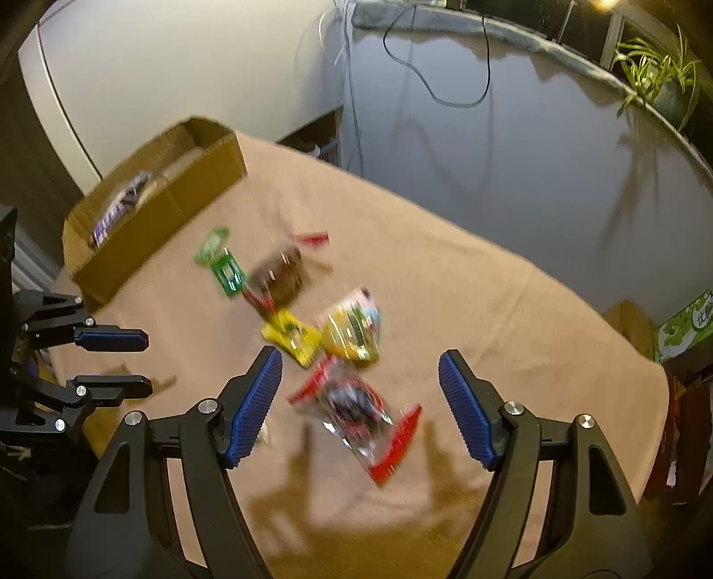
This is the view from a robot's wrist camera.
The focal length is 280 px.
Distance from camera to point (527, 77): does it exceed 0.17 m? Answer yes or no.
Yes.
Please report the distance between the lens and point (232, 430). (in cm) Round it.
It's roughly 7 cm from the lens.
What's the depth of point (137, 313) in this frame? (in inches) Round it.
I'd estimate 8 in.
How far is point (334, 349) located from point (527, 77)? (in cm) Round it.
Looks like 57 cm.
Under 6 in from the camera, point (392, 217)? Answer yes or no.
No.
